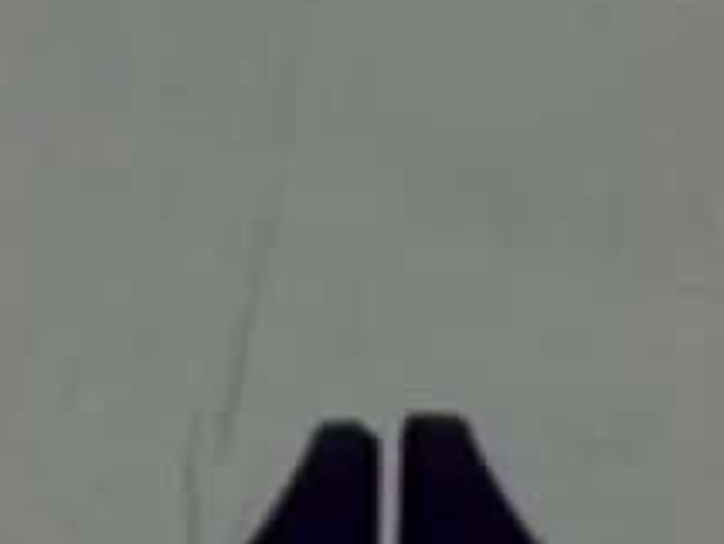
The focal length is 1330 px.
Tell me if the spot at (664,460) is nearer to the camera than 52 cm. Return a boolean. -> true
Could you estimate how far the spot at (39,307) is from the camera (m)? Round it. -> 0.31 m
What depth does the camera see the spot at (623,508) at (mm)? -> 308 mm
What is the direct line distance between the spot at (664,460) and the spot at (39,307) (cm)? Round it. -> 16 cm
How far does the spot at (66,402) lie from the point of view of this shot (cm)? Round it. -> 30 cm
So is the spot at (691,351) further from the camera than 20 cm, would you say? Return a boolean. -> true
